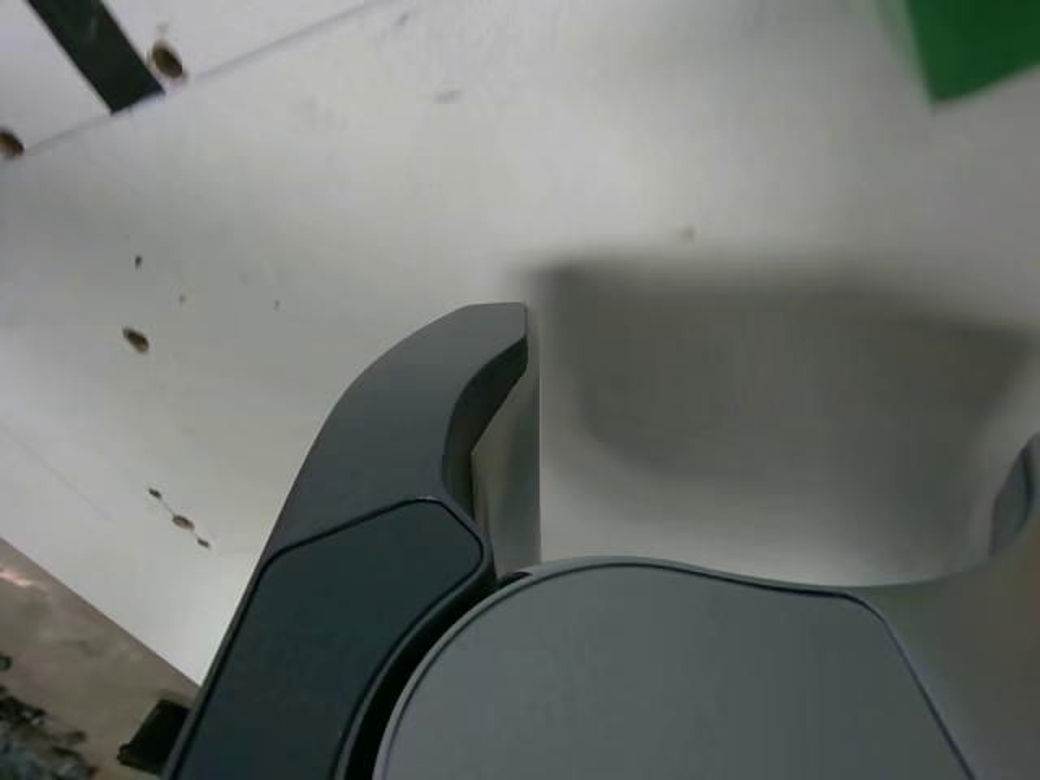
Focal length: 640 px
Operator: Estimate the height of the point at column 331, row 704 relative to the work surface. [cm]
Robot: 12 centimetres
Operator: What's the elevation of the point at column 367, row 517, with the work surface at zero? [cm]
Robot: 9 centimetres
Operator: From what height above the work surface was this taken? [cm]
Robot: 13 centimetres
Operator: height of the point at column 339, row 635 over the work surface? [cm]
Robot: 11 centimetres
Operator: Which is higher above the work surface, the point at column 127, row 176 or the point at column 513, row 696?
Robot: The point at column 513, row 696
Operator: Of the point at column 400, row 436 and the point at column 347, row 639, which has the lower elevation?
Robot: The point at column 400, row 436
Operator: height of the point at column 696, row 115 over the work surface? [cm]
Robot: 0 centimetres
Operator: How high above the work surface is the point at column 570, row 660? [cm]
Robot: 11 centimetres
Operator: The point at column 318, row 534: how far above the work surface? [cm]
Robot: 10 centimetres
